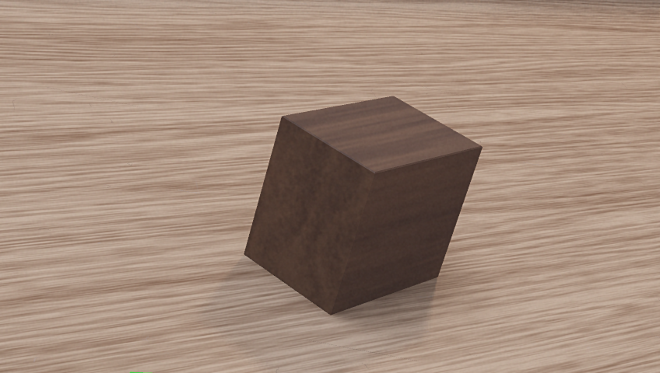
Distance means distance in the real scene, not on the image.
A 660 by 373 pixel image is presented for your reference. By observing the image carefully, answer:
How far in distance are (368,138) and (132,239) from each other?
0.11 m

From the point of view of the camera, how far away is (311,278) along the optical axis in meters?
0.59

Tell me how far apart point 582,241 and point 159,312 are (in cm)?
26.6

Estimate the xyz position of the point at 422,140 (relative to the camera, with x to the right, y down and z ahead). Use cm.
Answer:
(4.0, -2.0, 60.5)

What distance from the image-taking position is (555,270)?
2.256 feet

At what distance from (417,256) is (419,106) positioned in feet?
0.78

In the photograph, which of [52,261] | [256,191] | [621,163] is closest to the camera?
[52,261]

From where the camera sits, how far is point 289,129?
1.925 feet

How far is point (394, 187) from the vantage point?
0.58 m

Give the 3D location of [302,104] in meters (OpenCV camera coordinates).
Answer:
(-0.016, -0.047, 0.796)

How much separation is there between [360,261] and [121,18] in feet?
1.06

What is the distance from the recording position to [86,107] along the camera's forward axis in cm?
71.3

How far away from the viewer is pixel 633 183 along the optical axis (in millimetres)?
823

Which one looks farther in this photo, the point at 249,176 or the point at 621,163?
the point at 621,163

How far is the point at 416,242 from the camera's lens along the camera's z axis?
0.61 metres

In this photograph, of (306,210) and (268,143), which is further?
(268,143)

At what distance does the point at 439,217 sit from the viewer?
2.032 ft

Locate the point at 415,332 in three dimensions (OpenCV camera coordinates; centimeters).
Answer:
(3.6, 6.2, 59.6)

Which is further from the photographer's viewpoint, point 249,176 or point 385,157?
point 249,176

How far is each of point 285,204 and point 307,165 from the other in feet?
0.07

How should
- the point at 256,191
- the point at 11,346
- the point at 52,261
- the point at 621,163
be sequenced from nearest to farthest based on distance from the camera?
the point at 11,346 → the point at 52,261 → the point at 256,191 → the point at 621,163

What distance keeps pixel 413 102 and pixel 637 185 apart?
14.3 cm

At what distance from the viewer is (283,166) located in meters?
0.59
